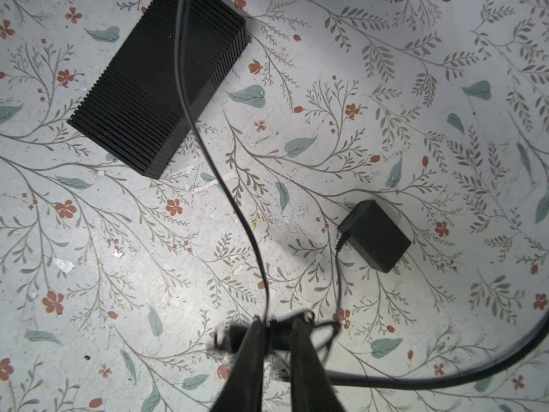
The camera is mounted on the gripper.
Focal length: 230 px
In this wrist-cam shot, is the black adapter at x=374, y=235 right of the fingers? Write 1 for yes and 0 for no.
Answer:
1
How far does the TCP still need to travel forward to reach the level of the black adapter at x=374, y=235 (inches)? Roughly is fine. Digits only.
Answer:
4
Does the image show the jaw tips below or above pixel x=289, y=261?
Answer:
below
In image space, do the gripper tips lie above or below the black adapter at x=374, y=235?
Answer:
below
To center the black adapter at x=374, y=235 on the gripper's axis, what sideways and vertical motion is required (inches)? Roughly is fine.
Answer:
3 right, then 1 down
